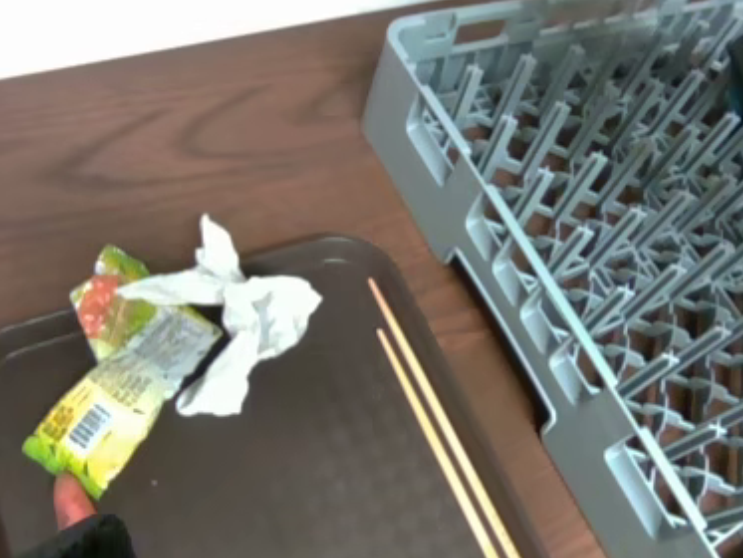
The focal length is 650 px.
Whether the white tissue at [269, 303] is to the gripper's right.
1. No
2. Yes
1.
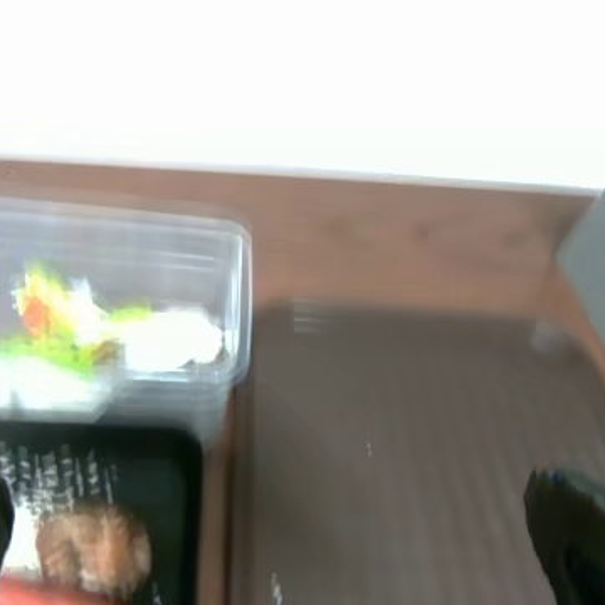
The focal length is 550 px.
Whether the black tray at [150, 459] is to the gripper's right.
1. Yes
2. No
2.
